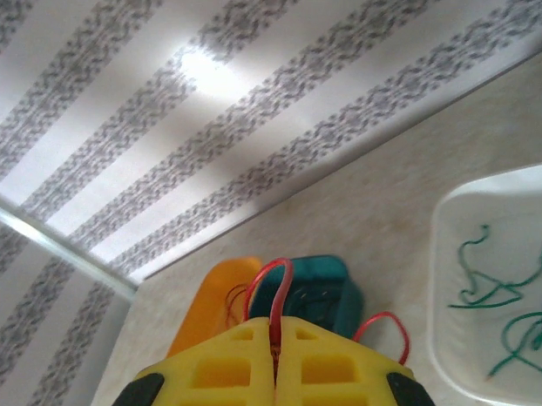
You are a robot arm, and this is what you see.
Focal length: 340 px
Q: How far away does the spot at pixel (x=494, y=107) sit from the point where this was shot, in millimeters?
A: 549 mm
Q: How far away does the spot at pixel (x=303, y=200) sit from the point where this was shot, in millimeters?
A: 735 mm
Q: How far away does the spot at pixel (x=29, y=15) sit from the point where this was shot, in millimeters?
A: 585 mm
Q: How far away does the spot at pixel (x=239, y=280) sit from the point where this was shot, in millimeters?
A: 664 mm
Q: How far away does the spot at pixel (x=406, y=158) sit from the point where this was shot, in millimeters?
A: 610 mm
Q: How far away does the spot at pixel (x=511, y=344) sit from the point where this was shot, in millimeters?
A: 331 mm
